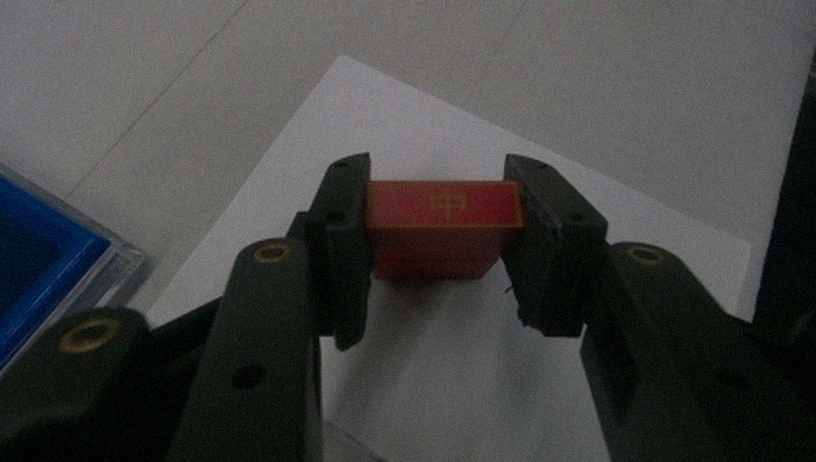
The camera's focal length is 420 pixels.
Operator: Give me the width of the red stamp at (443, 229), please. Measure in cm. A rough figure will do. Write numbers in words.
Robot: Three centimetres
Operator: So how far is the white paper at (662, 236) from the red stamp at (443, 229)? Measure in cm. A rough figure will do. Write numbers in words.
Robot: Eight centimetres
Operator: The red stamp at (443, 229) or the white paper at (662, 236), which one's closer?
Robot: The red stamp
